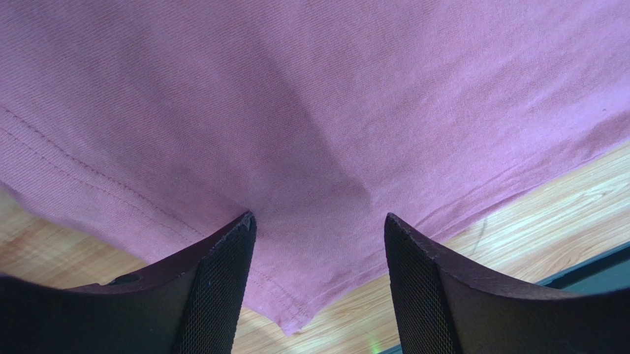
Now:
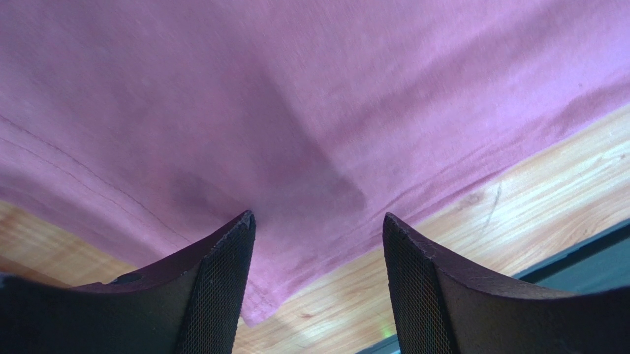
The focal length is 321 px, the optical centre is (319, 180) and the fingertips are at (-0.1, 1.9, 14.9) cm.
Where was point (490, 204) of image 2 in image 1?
[476, 234]
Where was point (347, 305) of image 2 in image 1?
[336, 324]
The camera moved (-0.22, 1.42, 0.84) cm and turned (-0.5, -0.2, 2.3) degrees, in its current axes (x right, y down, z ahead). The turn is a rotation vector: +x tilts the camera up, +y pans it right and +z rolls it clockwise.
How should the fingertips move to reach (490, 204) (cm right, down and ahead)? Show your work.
In image 1: (476, 234)
Lens distortion: small
With the camera's turn undone = (476, 234) rotated by (0.5, 0.2, -2.3) degrees = (479, 225)
Parallax in y = 225 - 204 = 21 px
Pixels from centre = 225 - 180 = 45 px
Depth = (focal length × move down - pixels from centre × move ahead) / parallax = (321 × 1.42 - 45 × 0.84) / 21 = (455.82 - 37.8) / 21 = 418.02 / 21 = 19.9 cm
Right of the camera = (x - centre x) × depth / focal length = (490 - 319) × 19.9 / 321 = 10.6 cm
Down from the camera = (y - centre y) × depth / focal length = (204 - 180) × 19.9 / 321 = 1.5 cm
Offset = (right, down, depth) - fingertips = (10.6, 1.5, 19.9) - (-0.1, 1.9, 14.9) = (10.7, -0.4, 5.0) cm
Would closing now pinch that exact spot? no
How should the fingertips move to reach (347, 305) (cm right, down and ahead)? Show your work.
In image 1: (336, 324)
Lens distortion: small
With the camera's turn undone = (336, 324) rotated by (0.5, 0.2, -2.3) degrees = (343, 320)
Parallax in y = 320 - 305 = 15 px
Pixels from centre = 320 - 180 = 140 px
Depth = (focal length × move down - pixels from centre × move ahead) / parallax = (321 × 1.42 - 140 × 0.84) / 15 = (455.82 - 117.6) / 15 = 338.22 / 15 = 22.5 cm
Right of the camera = (x - centre x) × depth / focal length = (347 - 319) × 22.5 / 321 = 2.0 cm
Down from the camera = (y - centre y) × depth / focal length = (305 - 180) × 22.5 / 321 = 8.8 cm
Offset = (right, down, depth) - fingertips = (2.0, 8.8, 22.5) - (-0.1, 1.9, 14.9) = (2.1, 6.9, 7.6) cm
Would closing now pinch that exact spot? no
